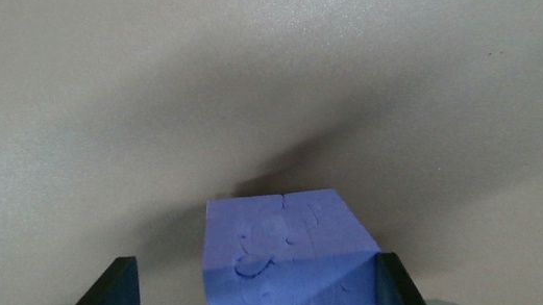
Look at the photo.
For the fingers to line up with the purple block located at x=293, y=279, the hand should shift 0.5 inches to the right.
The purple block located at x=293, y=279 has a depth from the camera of 5.4 inches.
